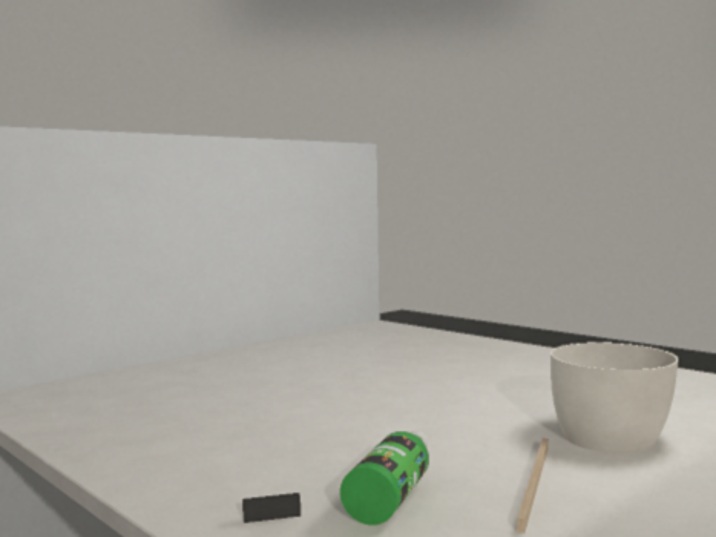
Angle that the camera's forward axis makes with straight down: 84°
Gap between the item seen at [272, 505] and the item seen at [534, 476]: 23.6cm
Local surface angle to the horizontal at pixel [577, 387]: 87°
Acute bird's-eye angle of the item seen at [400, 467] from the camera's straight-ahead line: 22°
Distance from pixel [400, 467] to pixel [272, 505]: 14.9cm
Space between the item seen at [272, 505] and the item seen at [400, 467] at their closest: 4.6cm
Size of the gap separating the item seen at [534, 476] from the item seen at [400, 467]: 12.0cm
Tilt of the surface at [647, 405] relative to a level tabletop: 83°
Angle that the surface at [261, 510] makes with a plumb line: 0°
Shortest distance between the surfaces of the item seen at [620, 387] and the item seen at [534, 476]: 3.7cm
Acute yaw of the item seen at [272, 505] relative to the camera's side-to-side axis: 13°
